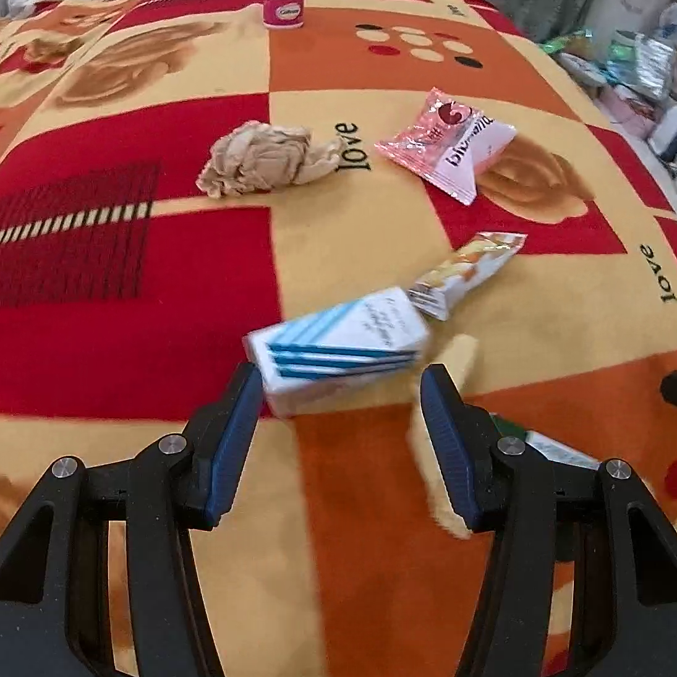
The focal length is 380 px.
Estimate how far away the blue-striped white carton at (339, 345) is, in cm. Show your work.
Actual size ≈ 3.4 cm
Endpoints: (326, 309), (355, 386)
Size in pixels = √((355 − 326)² + (386 − 309)²) = 82 px
Distance from the camera = focal length × actual size / size in pixels = 380 × 3.4 / 82 = 15.8 cm
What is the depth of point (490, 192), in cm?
24.6
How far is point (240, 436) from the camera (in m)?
0.091
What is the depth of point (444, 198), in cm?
23.9
